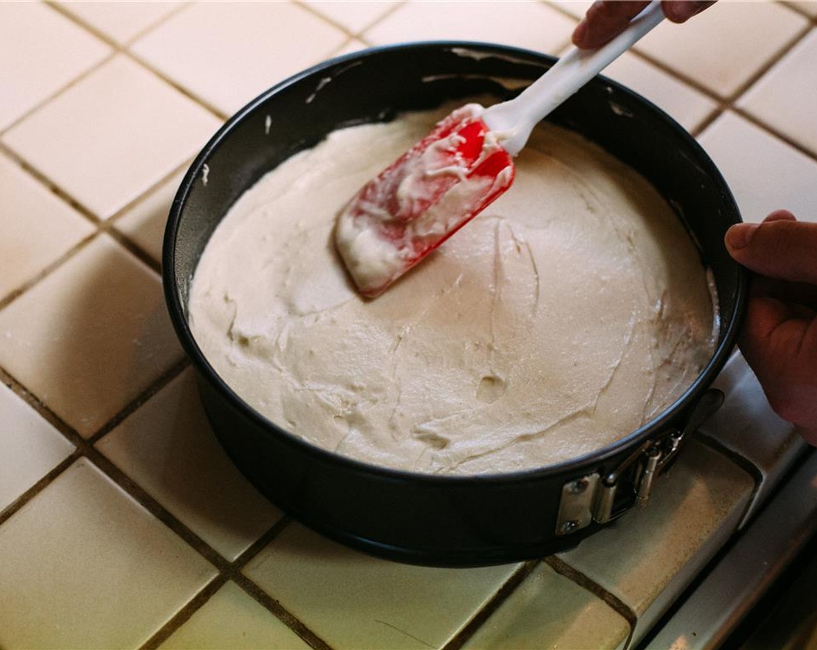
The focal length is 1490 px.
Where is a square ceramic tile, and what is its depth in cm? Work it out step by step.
Position in the image: (667, 529)
Endpoints: (601, 586), (738, 468)
Size in pixels = sqrt((738 - 601)**2 + (586 - 468)**2) = 181 px
Actual size ~ 8.0 cm
Distance = focal length * actual size / size in pixels = 1490 * 8.0 / 181 = 65.9 cm
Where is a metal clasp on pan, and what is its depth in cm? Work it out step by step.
Position in the image: (628, 475)
Endpoints: (556, 532), (722, 401)
Size in pixels = sqrt((722 - 556)**2 + (532 - 401)**2) = 211 px
Actual size ~ 8.8 cm
Distance = focal length * actual size / size in pixels = 1490 * 8.8 / 211 = 62.1 cm
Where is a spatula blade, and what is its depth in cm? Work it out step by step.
Position in the image: (422, 200)
Endpoints: (348, 269), (494, 133)
Size in pixels = sqrt((494 - 348)**2 + (269 - 133)**2) = 200 px
Actual size ~ 9.3 cm
Distance = focal length * actual size / size in pixels = 1490 * 9.3 / 200 = 69.3 cm
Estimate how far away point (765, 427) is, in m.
0.683
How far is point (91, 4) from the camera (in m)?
0.849
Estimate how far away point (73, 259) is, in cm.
73.9
